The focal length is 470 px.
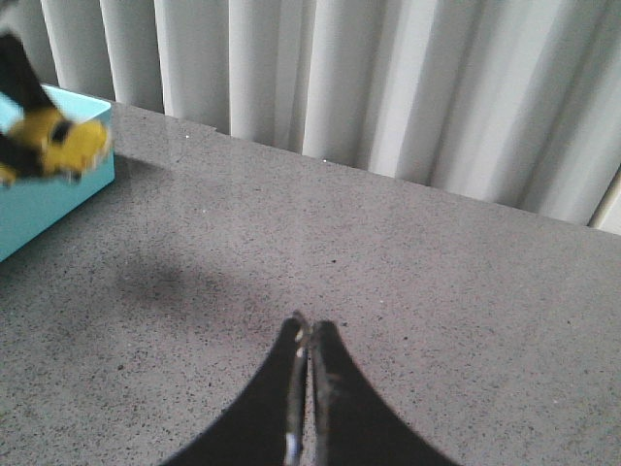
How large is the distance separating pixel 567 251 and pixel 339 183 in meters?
0.298

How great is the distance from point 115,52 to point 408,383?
25.10 inches

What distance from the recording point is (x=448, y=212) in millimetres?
632

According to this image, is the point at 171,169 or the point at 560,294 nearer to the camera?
the point at 560,294

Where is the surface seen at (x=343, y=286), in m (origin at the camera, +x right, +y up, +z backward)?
(0.031, -0.068, -0.505)

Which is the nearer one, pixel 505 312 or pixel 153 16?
pixel 505 312

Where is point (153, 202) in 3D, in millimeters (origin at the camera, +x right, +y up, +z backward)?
(-199, 25, -591)

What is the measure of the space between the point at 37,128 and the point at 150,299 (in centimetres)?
19.4

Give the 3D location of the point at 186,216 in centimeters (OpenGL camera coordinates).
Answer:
(-15.4, 0.8, -57.5)

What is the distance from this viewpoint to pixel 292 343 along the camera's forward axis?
0.321ft

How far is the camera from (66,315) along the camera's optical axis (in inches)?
17.43

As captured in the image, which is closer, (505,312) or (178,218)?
(505,312)

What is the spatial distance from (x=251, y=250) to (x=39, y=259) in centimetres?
21.7

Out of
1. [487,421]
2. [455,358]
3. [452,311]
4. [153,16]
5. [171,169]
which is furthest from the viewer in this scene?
[153,16]

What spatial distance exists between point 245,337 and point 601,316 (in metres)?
0.370

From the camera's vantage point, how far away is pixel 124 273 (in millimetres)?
491

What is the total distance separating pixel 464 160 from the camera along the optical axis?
667mm

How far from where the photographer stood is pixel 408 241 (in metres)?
0.576

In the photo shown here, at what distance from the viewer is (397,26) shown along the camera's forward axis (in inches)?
23.34

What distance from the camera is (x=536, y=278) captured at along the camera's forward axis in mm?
542

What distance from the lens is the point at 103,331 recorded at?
17.00 inches

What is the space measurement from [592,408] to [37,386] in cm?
46.5

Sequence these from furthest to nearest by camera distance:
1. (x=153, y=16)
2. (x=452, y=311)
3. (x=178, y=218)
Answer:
(x=153, y=16)
(x=178, y=218)
(x=452, y=311)
